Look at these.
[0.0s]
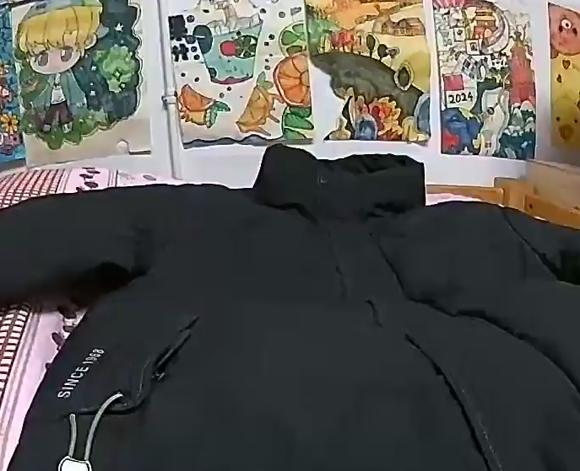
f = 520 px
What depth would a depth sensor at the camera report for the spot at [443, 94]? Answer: 108.4 cm
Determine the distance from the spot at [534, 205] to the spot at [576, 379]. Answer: 92.7 cm
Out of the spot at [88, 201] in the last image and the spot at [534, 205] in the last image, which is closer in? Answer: the spot at [88, 201] in the last image
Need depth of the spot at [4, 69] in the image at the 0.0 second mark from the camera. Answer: 91.4 cm
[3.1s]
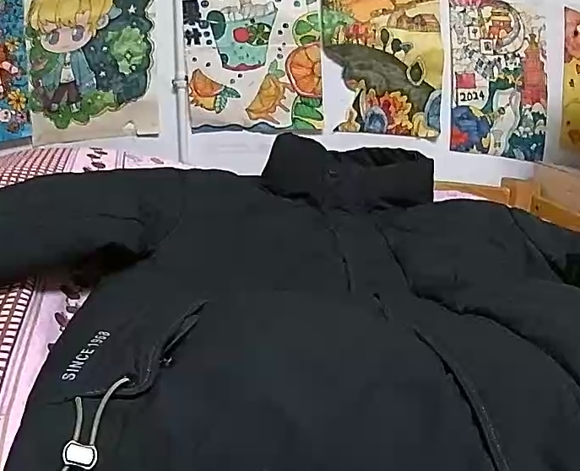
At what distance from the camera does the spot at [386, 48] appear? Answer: 103.1 cm
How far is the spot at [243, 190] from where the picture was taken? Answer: 64.7 cm
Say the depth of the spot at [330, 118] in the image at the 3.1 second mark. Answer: 104.7 cm
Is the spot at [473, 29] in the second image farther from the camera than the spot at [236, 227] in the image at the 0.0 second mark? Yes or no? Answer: yes
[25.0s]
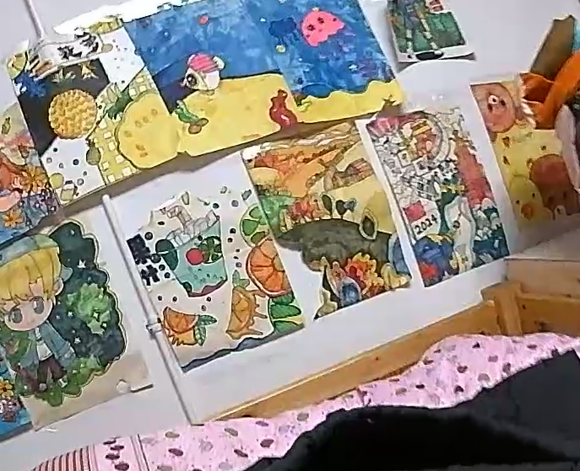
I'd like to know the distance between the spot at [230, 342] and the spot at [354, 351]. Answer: 25.9 cm
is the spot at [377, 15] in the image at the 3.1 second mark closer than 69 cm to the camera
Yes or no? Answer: no
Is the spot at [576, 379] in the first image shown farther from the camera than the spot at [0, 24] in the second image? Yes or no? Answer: no
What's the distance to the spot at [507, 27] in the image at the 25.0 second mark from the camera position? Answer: 124.3 cm
